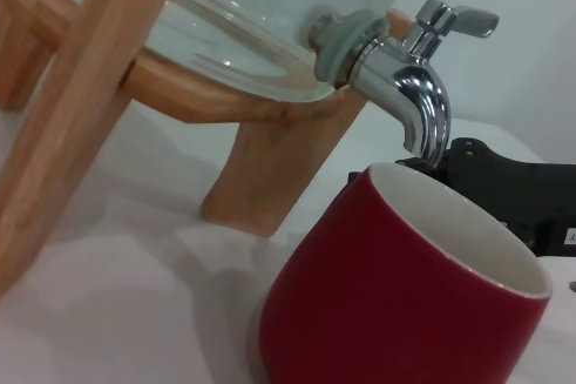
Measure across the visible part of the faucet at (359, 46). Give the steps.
True size ≈ 5.1 cm
Opposite edges: (309, 25), (441, 81)
Size in pixels = √((441 - 309)² + (81 - 25)²) = 143 px
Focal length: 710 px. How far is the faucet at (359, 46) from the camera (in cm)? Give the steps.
Depth = focal length · true size / size in pixels = 710 · 5.1 / 143 = 25.3 cm
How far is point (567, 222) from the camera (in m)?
0.304
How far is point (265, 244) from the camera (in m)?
0.372
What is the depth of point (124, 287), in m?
0.289
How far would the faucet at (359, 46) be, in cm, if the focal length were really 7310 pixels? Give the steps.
Depth = focal length · true size / size in pixels = 7310 · 5.1 / 143 = 260.7 cm
